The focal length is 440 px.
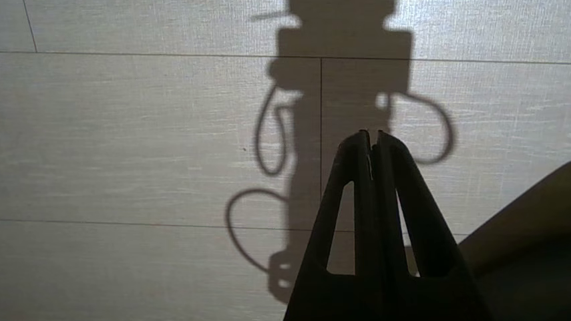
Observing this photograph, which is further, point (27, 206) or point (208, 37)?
point (27, 206)

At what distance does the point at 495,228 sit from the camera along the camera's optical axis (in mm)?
478

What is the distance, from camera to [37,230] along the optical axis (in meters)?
0.568

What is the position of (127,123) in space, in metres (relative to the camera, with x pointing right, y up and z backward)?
(-0.168, 0.040, -0.492)

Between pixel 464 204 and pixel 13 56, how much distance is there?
1.671ft

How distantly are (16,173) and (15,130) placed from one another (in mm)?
55

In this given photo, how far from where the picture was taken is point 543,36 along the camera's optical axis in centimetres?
39.5

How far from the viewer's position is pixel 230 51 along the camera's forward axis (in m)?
0.446

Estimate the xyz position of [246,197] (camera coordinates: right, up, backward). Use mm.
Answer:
(-42, -42, -505)

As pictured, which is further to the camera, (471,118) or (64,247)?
(64,247)

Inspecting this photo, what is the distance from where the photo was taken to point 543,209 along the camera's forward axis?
0.461m

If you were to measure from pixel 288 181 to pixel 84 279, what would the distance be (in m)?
0.307

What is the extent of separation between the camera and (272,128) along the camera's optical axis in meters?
0.470

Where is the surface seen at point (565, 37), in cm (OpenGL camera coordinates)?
(27.1, 12.0, -39.2)

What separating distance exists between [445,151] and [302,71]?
0.175 metres

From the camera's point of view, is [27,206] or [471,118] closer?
[471,118]

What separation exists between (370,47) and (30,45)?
349mm

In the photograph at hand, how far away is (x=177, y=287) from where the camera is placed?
571mm

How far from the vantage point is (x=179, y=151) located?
0.496 m

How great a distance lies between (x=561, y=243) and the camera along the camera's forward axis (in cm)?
46.8

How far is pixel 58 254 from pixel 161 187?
7.05 inches
